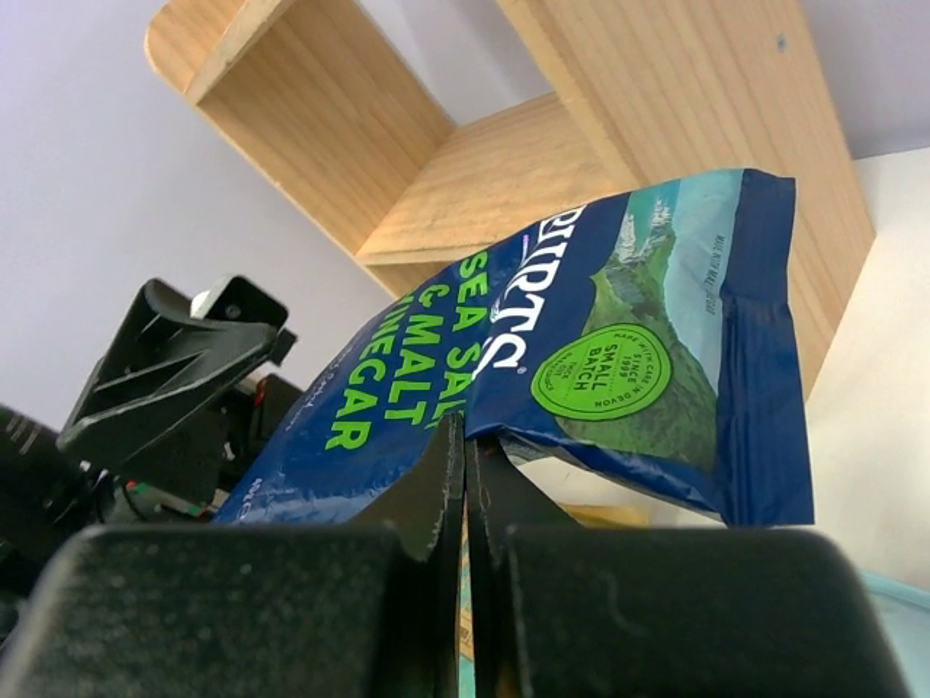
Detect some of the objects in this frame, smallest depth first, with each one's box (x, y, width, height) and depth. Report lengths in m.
wooden shelf: [356, 95, 280, 170], 0.491 m
wooden shelf: [145, 0, 308, 294], 0.567 m

